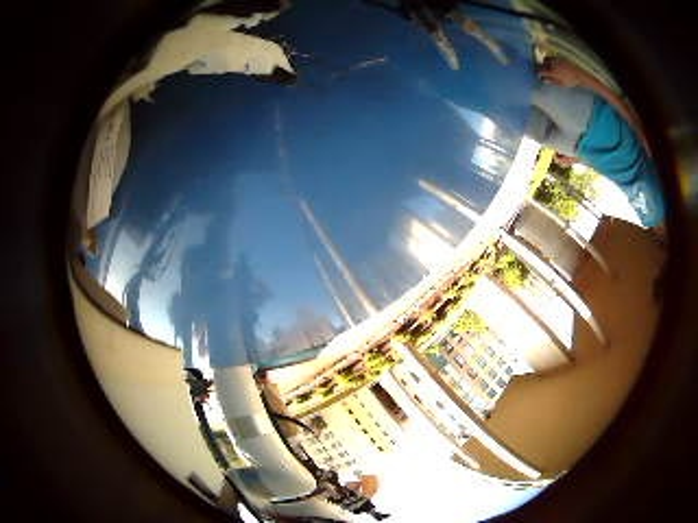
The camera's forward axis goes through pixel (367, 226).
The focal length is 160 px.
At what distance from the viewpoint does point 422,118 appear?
11.3cm

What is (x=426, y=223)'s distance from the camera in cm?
22.5

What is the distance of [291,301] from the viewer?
160 millimetres

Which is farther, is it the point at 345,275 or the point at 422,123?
the point at 345,275

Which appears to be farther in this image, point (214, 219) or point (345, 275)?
point (345, 275)

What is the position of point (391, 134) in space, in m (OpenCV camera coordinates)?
(0.021, -0.084, 0.109)

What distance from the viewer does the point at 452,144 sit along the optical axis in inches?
6.10

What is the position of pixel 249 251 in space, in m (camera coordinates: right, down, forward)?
(-0.081, 0.005, 0.102)

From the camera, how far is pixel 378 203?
0.15 meters

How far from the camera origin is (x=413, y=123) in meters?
0.11

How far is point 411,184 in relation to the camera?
158mm

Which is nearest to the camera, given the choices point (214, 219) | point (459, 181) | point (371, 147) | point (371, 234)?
point (214, 219)

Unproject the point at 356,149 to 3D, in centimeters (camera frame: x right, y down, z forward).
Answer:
(-0.5, -6.5, 10.4)

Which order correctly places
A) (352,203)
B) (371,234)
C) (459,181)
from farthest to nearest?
(459,181) > (371,234) > (352,203)

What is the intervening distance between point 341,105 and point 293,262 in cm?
12.0

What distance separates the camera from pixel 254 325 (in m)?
0.15

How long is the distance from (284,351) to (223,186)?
253 millimetres

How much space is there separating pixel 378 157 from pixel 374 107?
38 millimetres

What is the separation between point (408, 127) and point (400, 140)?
1.4 centimetres

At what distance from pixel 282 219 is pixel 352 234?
0.07 m

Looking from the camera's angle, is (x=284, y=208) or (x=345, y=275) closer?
(x=284, y=208)

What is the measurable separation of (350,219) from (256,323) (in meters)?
0.15

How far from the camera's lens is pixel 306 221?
11.6cm
